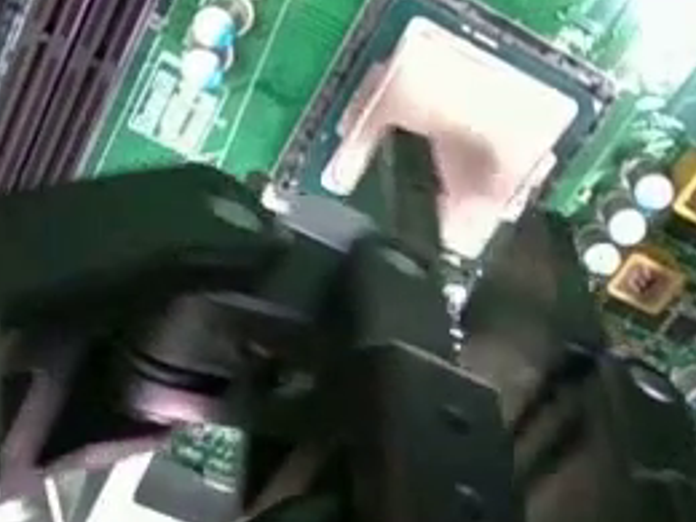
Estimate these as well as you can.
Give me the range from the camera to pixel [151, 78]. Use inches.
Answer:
Its depth is about 6.8 inches.
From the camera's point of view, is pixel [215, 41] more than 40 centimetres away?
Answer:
nope
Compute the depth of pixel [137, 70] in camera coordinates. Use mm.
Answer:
Roughly 173 millimetres from the viewpoint.
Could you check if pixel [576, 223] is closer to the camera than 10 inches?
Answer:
yep
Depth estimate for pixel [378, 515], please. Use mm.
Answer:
The camera is 78 millimetres from pixel [378, 515].
